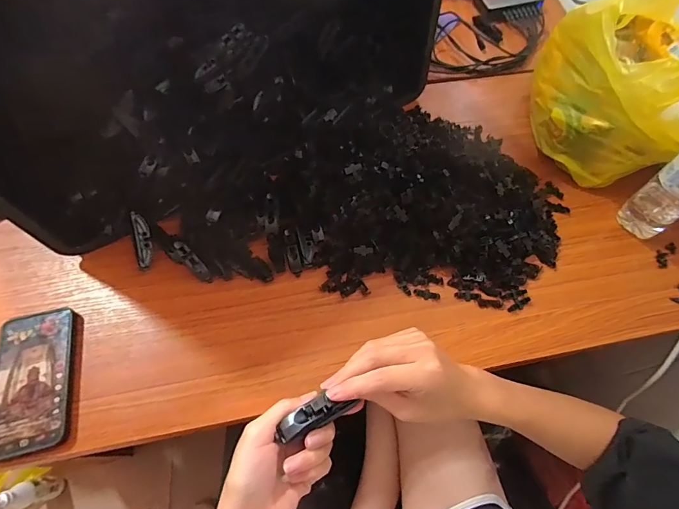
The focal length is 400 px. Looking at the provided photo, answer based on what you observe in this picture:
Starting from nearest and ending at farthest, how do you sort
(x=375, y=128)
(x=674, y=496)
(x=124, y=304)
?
(x=674, y=496) → (x=124, y=304) → (x=375, y=128)

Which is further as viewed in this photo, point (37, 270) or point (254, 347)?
point (37, 270)

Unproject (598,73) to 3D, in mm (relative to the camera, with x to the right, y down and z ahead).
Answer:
(331, -231, 475)

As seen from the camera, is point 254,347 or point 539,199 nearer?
point 254,347

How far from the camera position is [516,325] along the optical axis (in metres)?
0.506

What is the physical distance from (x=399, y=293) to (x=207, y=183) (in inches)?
12.39

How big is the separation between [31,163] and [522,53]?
2.790 feet

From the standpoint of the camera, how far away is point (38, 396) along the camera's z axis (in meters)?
0.502

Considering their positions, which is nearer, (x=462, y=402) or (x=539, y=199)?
(x=462, y=402)

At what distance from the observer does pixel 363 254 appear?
540mm

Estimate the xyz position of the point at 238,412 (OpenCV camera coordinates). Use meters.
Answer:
(-0.114, 0.181, 0.477)

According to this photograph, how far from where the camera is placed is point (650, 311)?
49.7 cm

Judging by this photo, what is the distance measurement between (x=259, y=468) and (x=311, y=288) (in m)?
0.275

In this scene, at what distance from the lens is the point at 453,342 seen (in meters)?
0.498

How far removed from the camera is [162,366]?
52.2cm

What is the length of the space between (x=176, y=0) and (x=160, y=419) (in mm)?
622

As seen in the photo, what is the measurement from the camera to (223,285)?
560 millimetres

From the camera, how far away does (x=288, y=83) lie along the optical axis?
0.660m

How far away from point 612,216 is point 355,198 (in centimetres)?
40.0

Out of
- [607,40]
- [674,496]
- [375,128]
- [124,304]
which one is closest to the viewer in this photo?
[674,496]

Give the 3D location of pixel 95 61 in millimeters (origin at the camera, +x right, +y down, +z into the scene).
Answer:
(-378, -304, 665)

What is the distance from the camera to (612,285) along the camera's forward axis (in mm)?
518

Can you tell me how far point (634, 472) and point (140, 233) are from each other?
613 mm
